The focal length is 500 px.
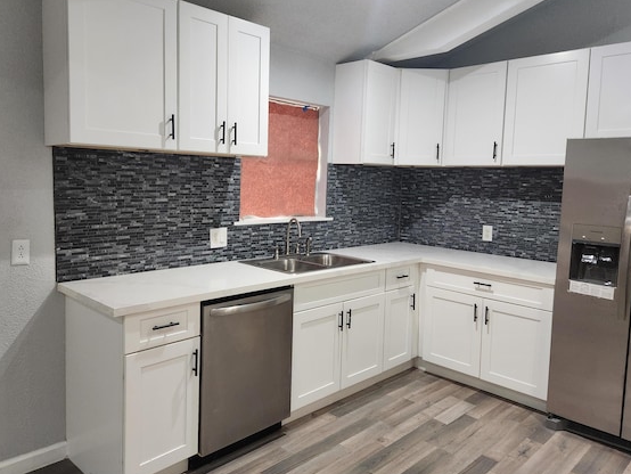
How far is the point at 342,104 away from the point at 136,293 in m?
2.12

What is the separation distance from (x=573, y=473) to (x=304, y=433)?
1373 millimetres

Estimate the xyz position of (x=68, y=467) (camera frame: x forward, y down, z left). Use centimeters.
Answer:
(245, 110, 118)

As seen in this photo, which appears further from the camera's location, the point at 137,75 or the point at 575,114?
the point at 575,114

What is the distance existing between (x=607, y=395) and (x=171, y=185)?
2.66 metres

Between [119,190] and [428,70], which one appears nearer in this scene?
[119,190]

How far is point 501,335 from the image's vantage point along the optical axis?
3254mm

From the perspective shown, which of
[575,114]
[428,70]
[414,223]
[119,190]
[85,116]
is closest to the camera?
[85,116]

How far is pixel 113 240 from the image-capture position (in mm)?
2584

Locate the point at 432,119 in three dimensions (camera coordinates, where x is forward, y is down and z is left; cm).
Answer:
(374, -88, -87)

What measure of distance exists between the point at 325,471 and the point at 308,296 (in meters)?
0.89

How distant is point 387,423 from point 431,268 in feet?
3.72

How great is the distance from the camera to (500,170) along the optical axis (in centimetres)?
380

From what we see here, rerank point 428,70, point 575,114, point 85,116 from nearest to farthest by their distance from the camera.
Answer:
point 85,116
point 575,114
point 428,70

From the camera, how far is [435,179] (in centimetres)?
419

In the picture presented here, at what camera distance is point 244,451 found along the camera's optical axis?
8.58ft

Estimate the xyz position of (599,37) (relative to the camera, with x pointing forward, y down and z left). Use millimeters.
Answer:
(3312, -1331, -1891)

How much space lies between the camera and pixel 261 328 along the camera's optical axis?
8.45 ft

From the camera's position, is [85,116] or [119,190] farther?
[119,190]

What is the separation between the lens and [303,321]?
284cm

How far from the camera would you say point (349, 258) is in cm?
345

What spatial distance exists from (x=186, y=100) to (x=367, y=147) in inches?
59.8

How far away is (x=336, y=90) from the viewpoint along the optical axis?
370cm
